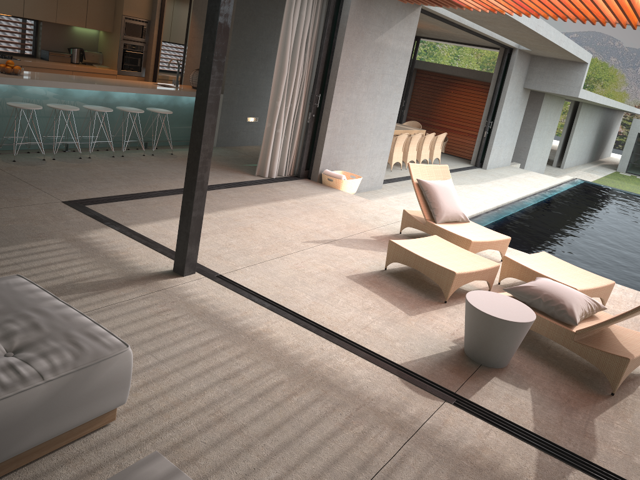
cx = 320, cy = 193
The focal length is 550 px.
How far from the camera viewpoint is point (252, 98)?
9838mm

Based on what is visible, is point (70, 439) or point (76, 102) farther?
point (76, 102)

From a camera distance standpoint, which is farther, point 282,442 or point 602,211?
point 602,211

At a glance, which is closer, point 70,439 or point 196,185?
point 70,439

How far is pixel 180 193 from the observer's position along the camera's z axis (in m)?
6.36

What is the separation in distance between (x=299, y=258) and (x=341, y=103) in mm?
3745

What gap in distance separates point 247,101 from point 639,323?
271 inches

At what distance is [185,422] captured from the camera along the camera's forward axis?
8.63ft

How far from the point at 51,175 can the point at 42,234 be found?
182cm

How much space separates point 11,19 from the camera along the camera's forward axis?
886 centimetres

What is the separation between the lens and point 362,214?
6.99 meters

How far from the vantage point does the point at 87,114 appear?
7.49 m

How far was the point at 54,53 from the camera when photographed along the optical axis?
30.1 ft

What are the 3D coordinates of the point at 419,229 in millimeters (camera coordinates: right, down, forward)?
(1121, 398, 6211)

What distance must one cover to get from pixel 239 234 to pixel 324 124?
3188 mm

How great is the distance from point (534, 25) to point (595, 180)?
15.2 m

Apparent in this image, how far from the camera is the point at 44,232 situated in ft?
14.8

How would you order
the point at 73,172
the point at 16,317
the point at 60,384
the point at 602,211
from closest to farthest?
1. the point at 60,384
2. the point at 16,317
3. the point at 73,172
4. the point at 602,211

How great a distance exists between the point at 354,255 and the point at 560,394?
2331 millimetres

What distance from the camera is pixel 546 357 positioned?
4054 millimetres

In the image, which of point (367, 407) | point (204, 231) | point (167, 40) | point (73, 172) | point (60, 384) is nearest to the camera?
point (60, 384)

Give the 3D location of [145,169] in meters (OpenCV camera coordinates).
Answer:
(-2.24, -0.32, 7.11)

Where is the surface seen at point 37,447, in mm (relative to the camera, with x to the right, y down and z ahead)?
(-1135, 1020, 2217)
